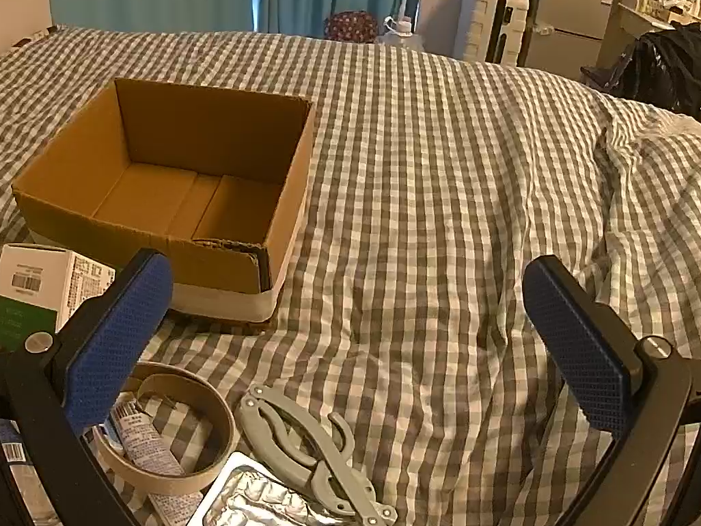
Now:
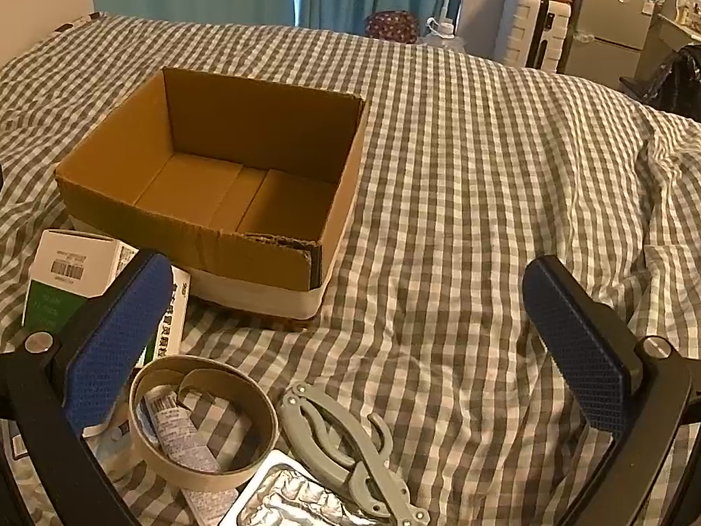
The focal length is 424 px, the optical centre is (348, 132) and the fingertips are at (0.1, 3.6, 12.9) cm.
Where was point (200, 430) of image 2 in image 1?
[163, 435]
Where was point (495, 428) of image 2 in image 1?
[458, 423]
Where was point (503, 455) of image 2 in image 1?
[468, 450]
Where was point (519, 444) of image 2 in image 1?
[484, 437]
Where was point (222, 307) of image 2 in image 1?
[179, 313]
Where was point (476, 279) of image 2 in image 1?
[432, 274]
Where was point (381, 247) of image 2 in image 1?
[335, 247]
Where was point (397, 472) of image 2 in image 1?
[360, 470]
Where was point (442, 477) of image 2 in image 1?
[407, 473]
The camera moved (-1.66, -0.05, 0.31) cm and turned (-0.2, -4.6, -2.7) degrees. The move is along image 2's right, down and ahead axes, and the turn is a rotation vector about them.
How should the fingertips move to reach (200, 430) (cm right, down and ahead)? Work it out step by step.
Match in image 1: (163, 435)
Lens distortion: too large to triangulate
Depth ≈ 19.5 cm
Right of the camera ≈ -8.9 cm
Down from the camera ≈ 17.8 cm
Offset = (right, down, depth) - fingertips = (-8.9, 17.8, 19.5) - (0.1, 3.6, 12.9) = (-9.0, 14.2, 6.6) cm
Between the fingers? no
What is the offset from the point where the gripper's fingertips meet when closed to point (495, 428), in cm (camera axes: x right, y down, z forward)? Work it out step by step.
Match in image 1: (458, 423)
Lens distortion: too large to triangulate
Depth ≈ 22.8 cm
Right of the camera ≈ 10.2 cm
Down from the camera ≈ 20.6 cm
Offset = (right, down, depth) - fingertips = (10.2, 20.6, 22.8) - (0.1, 3.6, 12.9) = (10.1, 17.0, 9.9) cm
Between the fingers? no
